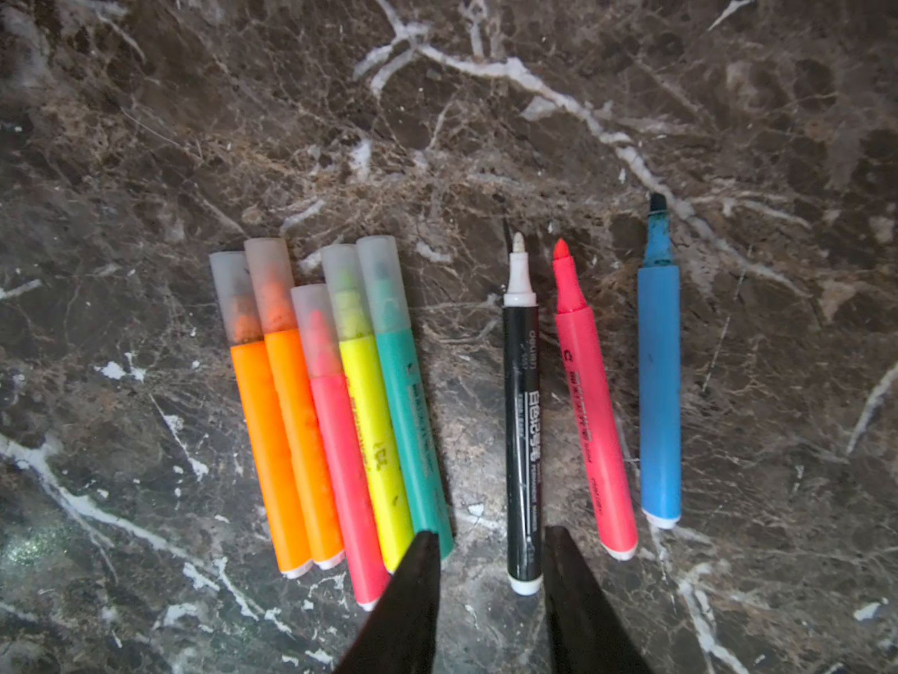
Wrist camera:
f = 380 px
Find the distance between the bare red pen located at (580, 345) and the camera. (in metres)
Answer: 0.145m
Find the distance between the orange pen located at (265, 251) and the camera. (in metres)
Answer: 0.152m
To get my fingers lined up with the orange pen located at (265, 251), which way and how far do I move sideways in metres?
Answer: left 0.092m
